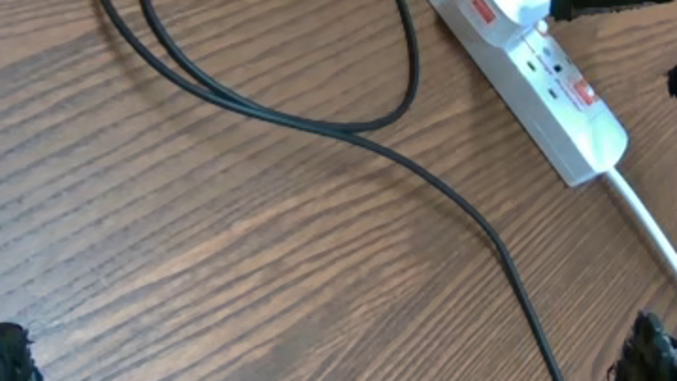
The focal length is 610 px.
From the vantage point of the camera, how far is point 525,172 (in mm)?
386

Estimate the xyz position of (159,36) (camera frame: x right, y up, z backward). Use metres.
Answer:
(-0.089, 0.076, -0.298)

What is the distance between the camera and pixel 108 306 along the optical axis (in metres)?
0.243

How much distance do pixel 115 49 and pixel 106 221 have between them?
0.284ft

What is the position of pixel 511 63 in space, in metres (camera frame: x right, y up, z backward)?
(0.111, 0.081, -0.385)

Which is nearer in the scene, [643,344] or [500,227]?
[643,344]

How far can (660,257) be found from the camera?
0.415m

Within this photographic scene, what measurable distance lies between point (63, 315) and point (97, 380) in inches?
1.07

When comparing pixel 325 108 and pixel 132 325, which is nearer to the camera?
pixel 132 325

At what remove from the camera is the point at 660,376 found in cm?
9.0

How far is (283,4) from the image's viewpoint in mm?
347

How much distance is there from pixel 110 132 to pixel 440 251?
17.6 cm

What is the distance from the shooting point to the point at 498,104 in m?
0.400

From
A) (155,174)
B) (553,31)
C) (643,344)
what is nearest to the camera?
(643,344)

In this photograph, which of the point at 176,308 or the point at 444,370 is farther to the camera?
the point at 444,370

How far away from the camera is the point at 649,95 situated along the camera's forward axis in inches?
19.42

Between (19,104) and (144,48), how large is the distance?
2.31 inches

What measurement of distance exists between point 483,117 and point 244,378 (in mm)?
222

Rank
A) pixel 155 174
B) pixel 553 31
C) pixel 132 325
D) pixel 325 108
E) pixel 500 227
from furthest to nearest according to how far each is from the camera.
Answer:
pixel 553 31
pixel 500 227
pixel 325 108
pixel 155 174
pixel 132 325

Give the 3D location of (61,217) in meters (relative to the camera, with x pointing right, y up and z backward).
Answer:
(-0.112, -0.011, -0.248)

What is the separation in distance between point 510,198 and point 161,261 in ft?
0.691

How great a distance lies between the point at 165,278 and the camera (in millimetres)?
257

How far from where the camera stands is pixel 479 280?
1.099 ft
